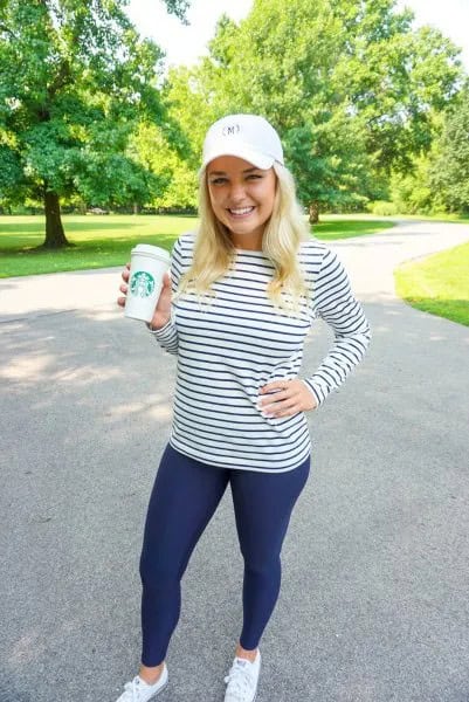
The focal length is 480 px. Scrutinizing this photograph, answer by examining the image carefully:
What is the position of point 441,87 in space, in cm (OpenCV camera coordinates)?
(1538, -1960, 3584)

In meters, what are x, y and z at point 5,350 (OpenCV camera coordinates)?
(-2.68, -0.01, 5.63)

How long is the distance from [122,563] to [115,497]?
574 mm

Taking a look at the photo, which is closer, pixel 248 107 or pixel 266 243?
pixel 266 243

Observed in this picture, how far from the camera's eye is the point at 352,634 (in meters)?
2.04

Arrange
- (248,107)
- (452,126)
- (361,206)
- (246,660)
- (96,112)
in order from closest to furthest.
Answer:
1. (246,660)
2. (96,112)
3. (248,107)
4. (452,126)
5. (361,206)

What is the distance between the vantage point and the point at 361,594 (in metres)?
2.24

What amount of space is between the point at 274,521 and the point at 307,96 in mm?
28973

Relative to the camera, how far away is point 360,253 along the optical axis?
1509cm

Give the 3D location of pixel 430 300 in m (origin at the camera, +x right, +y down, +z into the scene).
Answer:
(3.47, -0.90, 8.52)

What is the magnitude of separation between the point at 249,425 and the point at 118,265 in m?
11.9

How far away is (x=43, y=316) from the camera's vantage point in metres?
7.16

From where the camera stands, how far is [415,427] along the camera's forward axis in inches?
156

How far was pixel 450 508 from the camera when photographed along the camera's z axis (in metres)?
2.92

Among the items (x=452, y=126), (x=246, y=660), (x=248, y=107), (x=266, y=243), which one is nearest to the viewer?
(x=266, y=243)

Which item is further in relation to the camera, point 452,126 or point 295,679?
point 452,126

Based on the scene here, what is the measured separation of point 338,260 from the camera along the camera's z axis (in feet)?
5.26

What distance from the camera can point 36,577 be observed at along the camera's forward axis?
231cm

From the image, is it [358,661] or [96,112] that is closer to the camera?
[358,661]

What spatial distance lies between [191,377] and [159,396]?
295cm

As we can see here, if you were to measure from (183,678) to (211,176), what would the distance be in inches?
72.2

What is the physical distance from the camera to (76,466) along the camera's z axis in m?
3.29

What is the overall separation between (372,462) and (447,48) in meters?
41.3
